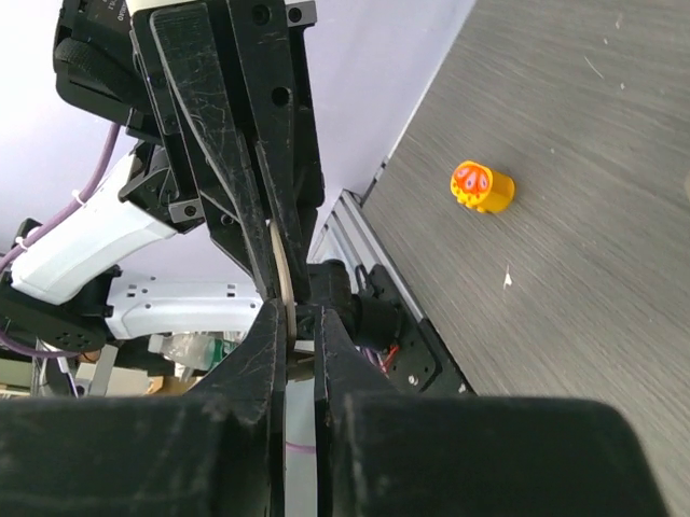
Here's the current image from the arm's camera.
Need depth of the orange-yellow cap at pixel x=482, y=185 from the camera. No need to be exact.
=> 0.48 m
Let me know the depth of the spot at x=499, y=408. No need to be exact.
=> 0.03 m
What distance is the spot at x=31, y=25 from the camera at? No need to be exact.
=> 0.55 m
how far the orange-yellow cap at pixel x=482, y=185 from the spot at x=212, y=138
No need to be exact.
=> 0.35 m
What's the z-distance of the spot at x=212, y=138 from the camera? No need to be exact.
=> 0.18 m
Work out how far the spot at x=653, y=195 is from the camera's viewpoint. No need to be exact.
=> 0.36 m
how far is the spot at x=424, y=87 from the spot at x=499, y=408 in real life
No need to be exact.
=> 0.73 m
